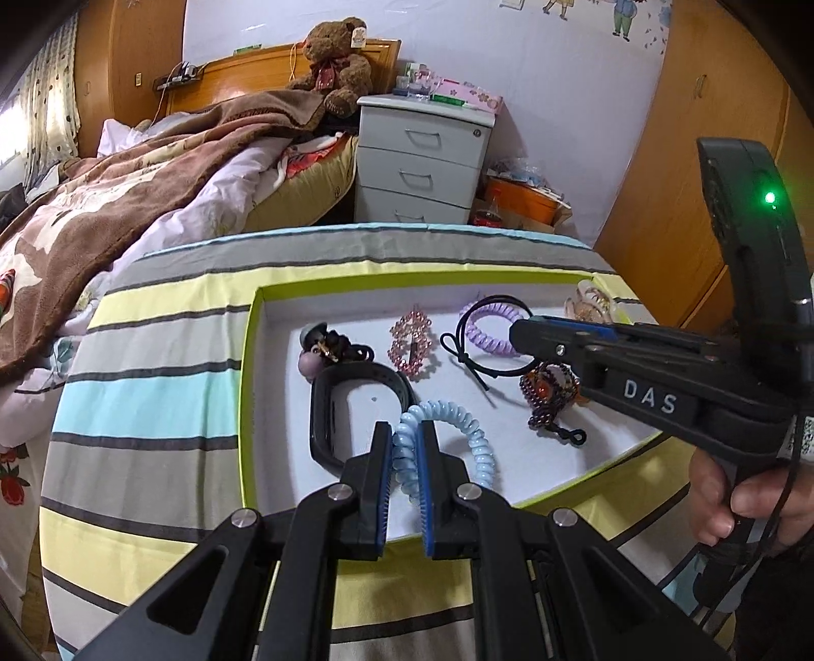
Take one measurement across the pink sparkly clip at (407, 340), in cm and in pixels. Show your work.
Physical span ≈ 2.8 cm
Endpoints: (390, 332), (430, 351)
Apparent span = √((430 - 390)² + (351 - 332)²) = 44 px
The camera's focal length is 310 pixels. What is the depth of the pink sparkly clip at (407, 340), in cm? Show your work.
Depth = focal length × physical span / apparent span = 310 × 2.8 / 44 = 19.7 cm
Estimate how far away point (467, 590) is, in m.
0.114
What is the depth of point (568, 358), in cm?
12.5
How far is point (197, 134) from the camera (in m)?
0.643
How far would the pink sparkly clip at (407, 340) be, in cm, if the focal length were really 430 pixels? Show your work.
Depth = focal length × physical span / apparent span = 430 × 2.8 / 44 = 27.4 cm
